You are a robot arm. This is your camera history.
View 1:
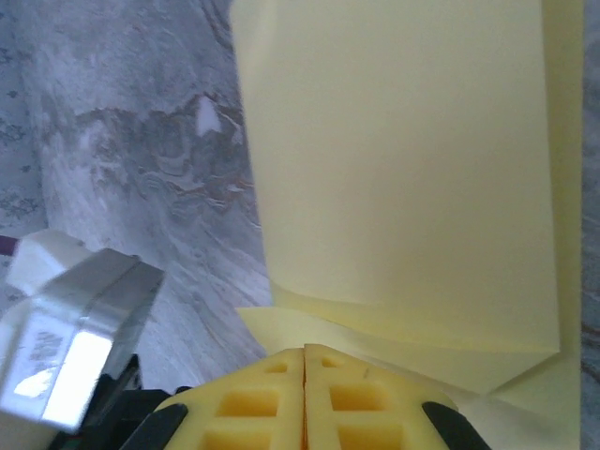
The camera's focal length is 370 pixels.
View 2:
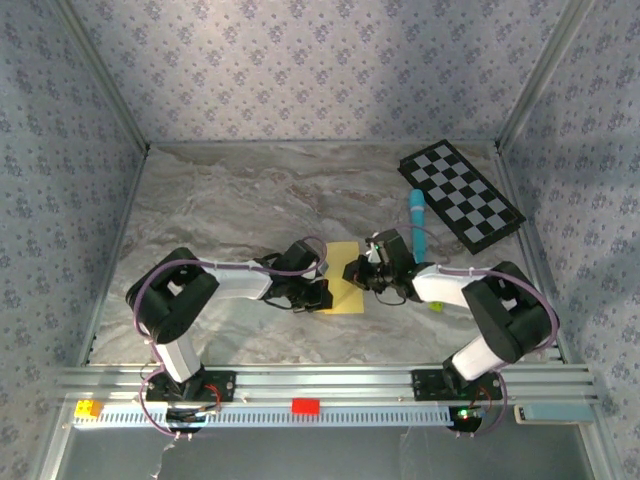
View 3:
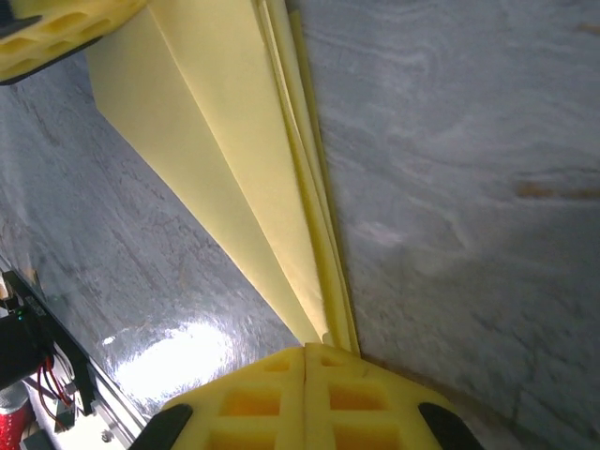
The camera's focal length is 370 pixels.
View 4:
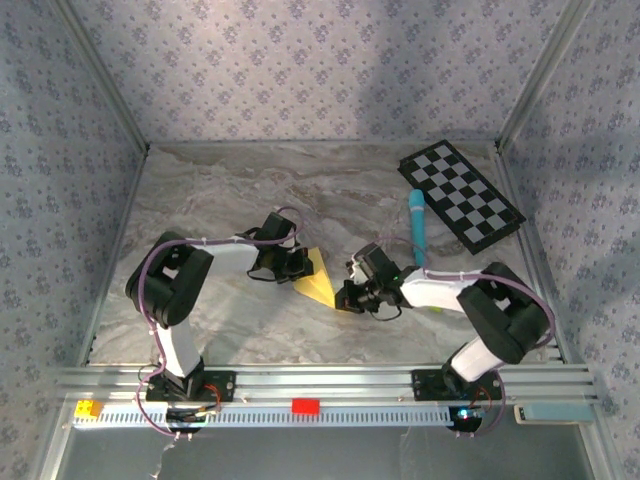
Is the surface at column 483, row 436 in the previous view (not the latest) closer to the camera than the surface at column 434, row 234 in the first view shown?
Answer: Yes
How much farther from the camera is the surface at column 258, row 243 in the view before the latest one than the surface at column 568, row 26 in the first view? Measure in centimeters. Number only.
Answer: 3.3
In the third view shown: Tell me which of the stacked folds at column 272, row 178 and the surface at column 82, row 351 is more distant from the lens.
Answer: surface at column 82, row 351
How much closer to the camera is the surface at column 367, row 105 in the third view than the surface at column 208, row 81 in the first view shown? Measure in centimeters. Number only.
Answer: 9.3
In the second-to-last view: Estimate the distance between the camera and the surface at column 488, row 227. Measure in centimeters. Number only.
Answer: 6.2
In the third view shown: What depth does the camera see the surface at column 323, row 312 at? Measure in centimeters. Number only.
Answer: 8.9
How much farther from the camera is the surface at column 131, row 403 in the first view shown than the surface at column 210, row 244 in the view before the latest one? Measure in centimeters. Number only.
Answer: 2.4
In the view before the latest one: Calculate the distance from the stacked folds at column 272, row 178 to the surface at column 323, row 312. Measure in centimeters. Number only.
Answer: 3.5
